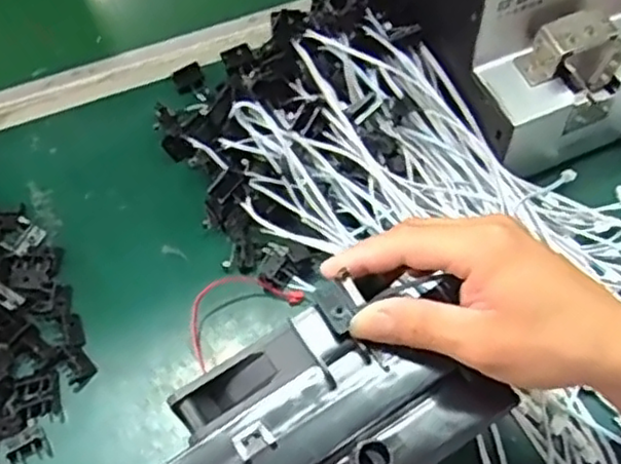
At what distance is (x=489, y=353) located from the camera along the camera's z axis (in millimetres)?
297

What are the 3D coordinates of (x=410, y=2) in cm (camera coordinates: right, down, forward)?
(7.3, -16.5, 51.7)

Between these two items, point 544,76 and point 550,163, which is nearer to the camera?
point 544,76

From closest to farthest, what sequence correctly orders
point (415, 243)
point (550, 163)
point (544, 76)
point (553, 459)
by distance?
point (415, 243) < point (553, 459) < point (544, 76) < point (550, 163)

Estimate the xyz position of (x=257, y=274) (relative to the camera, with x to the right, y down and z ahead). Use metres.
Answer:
(-0.036, 0.029, 0.485)

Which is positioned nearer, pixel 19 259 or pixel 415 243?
pixel 415 243

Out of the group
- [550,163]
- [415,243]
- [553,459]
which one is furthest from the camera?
[550,163]

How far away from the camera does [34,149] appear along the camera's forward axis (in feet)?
1.828

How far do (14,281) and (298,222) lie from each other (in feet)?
0.656

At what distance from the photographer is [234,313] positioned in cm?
48.9

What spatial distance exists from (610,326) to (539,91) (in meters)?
0.224

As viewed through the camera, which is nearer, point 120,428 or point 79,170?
point 120,428

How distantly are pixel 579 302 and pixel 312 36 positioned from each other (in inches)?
12.54

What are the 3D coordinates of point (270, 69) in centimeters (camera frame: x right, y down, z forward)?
(-2.9, -12.2, 53.9)

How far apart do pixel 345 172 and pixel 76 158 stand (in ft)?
0.691

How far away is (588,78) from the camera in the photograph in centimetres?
46.5

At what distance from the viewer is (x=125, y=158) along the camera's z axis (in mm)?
547

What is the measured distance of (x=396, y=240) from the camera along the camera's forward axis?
1.023 ft

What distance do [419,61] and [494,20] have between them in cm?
8.0

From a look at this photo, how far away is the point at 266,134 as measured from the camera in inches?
20.18

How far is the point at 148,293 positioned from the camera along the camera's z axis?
50.0cm

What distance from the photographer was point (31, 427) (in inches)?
17.72

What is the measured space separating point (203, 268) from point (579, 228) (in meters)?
0.262
